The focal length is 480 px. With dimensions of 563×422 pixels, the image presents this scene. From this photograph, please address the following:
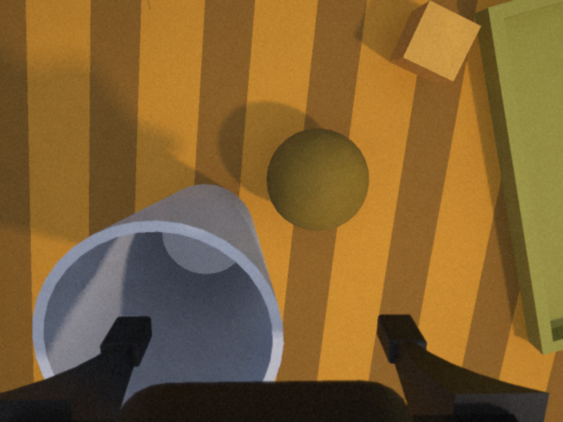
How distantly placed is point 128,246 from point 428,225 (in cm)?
14.6

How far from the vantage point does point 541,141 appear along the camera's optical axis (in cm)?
23.2

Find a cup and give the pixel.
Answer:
(171, 289)

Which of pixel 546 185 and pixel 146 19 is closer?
pixel 146 19

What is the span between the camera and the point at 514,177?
225 mm

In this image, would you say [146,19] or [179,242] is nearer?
[146,19]

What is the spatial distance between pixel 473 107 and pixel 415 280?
92mm

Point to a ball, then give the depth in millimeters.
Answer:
(318, 179), 190 millimeters

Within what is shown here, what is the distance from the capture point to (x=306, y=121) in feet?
0.752

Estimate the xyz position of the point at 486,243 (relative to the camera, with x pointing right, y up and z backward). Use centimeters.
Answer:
(10.6, -1.7, -24.7)

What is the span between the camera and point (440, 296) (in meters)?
0.253

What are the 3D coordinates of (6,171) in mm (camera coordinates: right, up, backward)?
(-132, 19, -229)

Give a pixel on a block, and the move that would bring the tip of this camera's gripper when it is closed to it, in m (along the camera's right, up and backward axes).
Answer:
[434, 43], offset (0.068, 0.103, -0.061)

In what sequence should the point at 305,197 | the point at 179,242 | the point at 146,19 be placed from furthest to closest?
1. the point at 179,242
2. the point at 146,19
3. the point at 305,197

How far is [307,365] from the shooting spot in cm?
26.0

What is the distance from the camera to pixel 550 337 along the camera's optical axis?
0.804ft

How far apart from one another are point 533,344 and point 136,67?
9.70 inches

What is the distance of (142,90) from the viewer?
0.223 m

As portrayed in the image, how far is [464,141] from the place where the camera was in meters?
0.234

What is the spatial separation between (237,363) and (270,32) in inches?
5.73
